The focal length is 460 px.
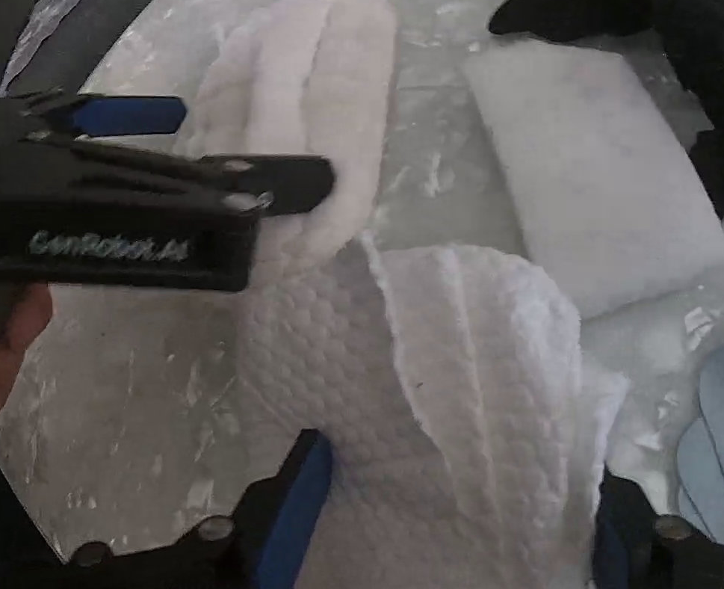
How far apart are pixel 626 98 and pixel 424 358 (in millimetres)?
124

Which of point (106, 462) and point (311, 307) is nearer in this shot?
point (311, 307)

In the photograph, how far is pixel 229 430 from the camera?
0.15 m

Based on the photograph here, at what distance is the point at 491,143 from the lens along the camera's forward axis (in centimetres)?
15.0

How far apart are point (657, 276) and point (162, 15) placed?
0.36 metres

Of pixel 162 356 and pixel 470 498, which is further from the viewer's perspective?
pixel 162 356

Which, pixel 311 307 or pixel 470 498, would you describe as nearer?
pixel 470 498

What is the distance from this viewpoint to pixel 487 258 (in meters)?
0.10

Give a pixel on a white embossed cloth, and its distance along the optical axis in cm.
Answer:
(441, 379), 9.8 cm

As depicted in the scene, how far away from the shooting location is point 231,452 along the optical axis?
14.9 cm

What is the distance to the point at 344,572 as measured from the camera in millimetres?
103

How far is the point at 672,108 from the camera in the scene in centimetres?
13.2

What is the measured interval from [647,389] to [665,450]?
0.02 metres

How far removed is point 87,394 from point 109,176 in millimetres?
127

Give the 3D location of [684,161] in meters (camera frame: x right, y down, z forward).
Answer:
(0.105, -0.047, 0.120)

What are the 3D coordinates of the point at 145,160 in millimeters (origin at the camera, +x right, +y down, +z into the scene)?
(-60, -36, 111)

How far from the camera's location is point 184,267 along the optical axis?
0.11 metres

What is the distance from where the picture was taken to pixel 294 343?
12.2 cm
